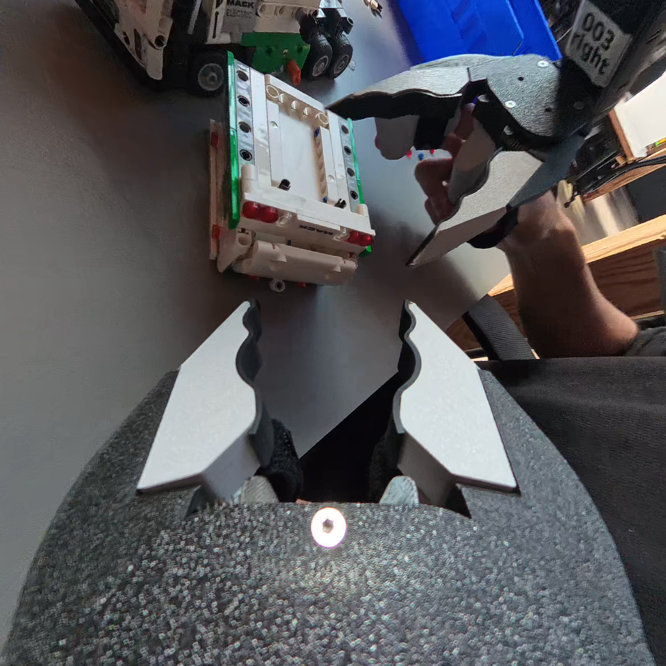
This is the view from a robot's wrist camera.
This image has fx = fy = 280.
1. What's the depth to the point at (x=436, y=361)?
The depth is 9.5 cm.
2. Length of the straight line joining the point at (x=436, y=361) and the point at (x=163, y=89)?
Straight line: 22.3 cm.
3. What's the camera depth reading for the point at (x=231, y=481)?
6.6 cm from the camera.
